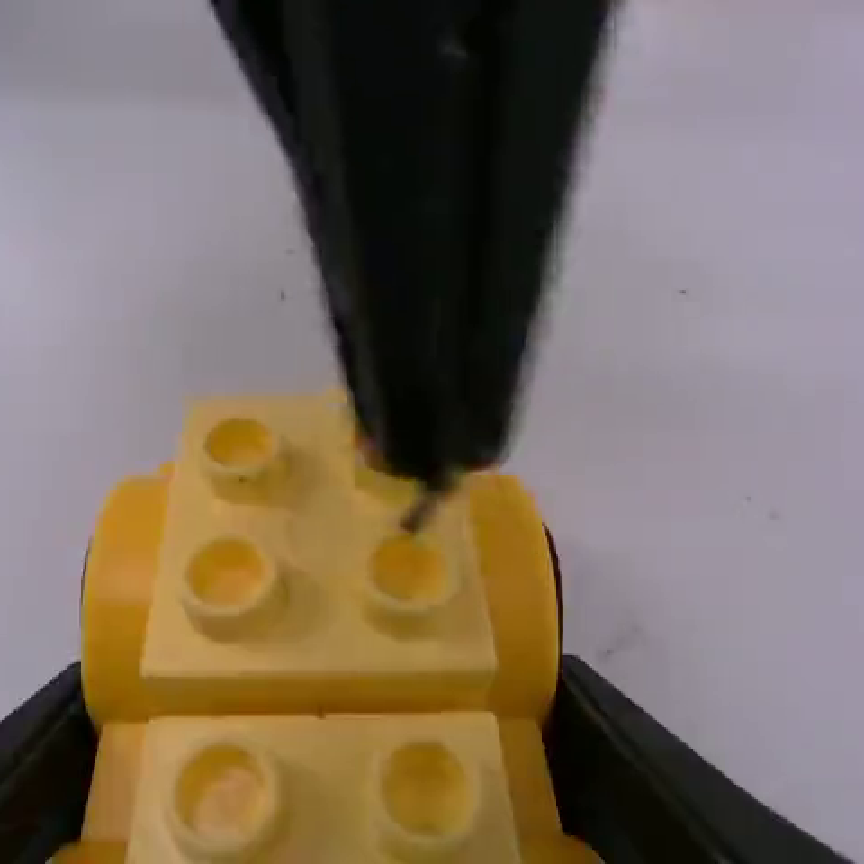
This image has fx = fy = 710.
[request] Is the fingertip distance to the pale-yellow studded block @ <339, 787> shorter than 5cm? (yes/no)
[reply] Yes.
